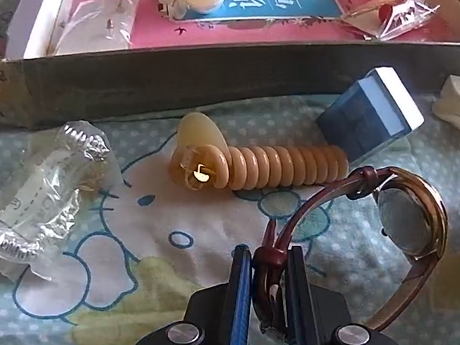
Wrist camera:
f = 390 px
How broad is the small blue box?
2.9 cm

How far would I have to move to get from the small blue box at (x=377, y=112) to the brown-strapped watch at (x=412, y=210) in a straight line?
4.6 cm

Camera distance of the brown-strapped watch?
12.9 cm

Quick one: depth of the small blue box?
15.6 cm

